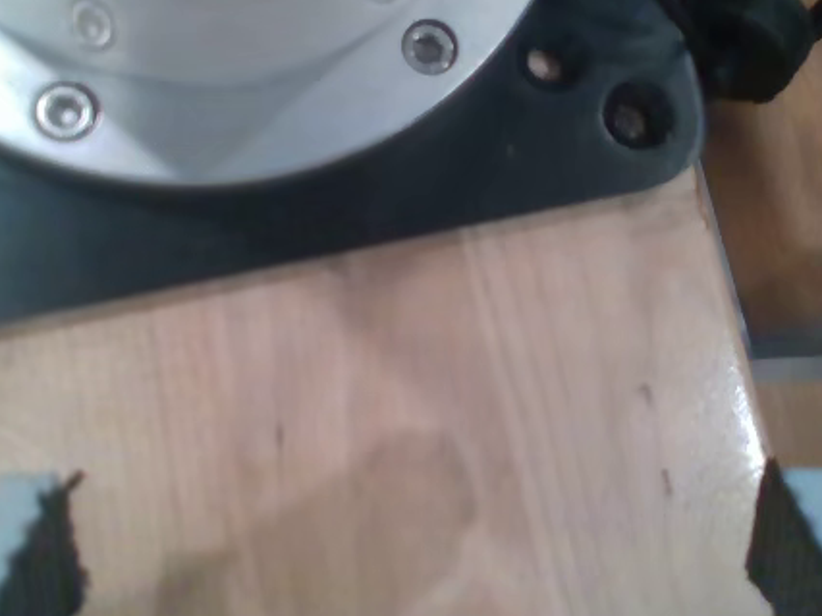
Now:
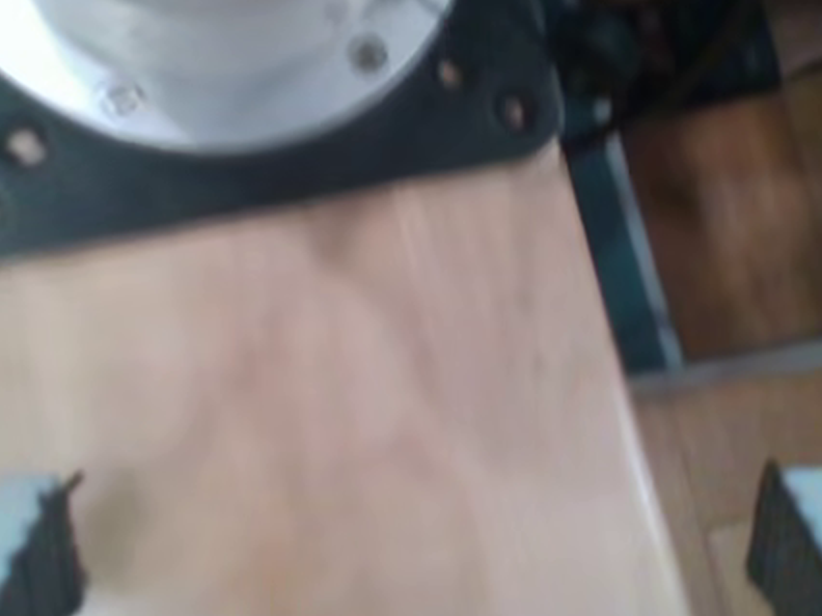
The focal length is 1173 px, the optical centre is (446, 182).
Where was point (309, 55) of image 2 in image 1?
[342, 55]
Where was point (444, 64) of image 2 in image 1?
[536, 56]
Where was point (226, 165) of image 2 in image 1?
[218, 205]
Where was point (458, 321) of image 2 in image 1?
[552, 423]
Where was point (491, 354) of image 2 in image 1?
[599, 471]
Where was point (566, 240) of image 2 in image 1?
[706, 305]
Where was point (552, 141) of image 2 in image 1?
[689, 163]
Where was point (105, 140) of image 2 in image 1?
[42, 170]
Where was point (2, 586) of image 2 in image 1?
on the gripper
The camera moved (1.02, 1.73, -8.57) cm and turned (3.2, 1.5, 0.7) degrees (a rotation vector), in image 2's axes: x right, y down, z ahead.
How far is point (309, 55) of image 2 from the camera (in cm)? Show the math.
Same point in image 1: (342, 55)
Lens distortion: small
Without the rotation = (342, 55) rotated by (-3.2, -1.5, -0.7) degrees = (310, 122)
Parallax in y = 122 - 55 = 67 px
Pixels from centre = 122 - 182 = -60 px
Depth = (focal length * move down - pixels from centre * move ahead) / parallax = (1173 * 1.73 - (-60) * (-8.57)) / 67 = (2029.29 - 514.2) / 67 = 1515.09 / 67 = 22.6 cm
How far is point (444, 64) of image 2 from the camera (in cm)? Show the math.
Same point in image 1: (536, 56)
Lens distortion: small
Without the rotation = (536, 56) rotated by (-3.2, -1.5, -0.7) degrees = (504, 121)
Parallax in x = 504 - 444 = 60 px
Pixels from centre = 504 - 446 = 58 px
Depth = (focal length * move right - pixels from centre * move ahead) / parallax = (1173 * 1.02 - 58 * (-8.57)) / 60 = (1196.46 - (-497.06)) / 60 = 1693.52 / 60 = 28.2 cm
